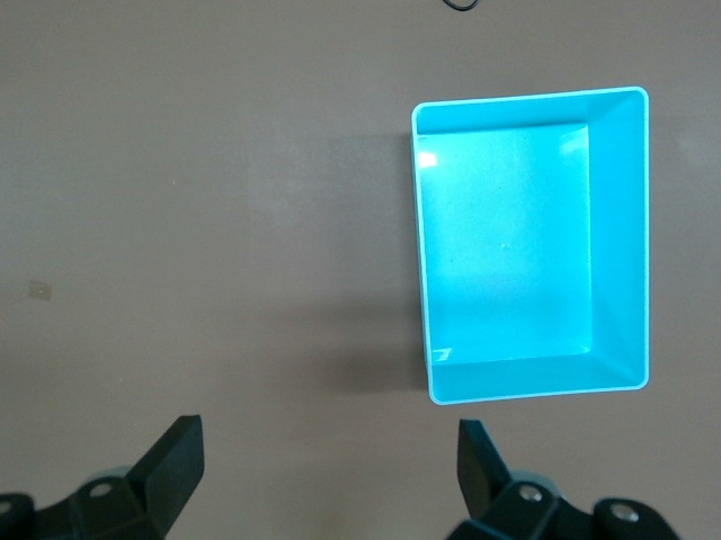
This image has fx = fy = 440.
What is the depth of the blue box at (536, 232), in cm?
46.9
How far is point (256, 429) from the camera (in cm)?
58.0
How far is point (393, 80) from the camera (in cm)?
52.8
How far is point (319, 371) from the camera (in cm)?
57.1
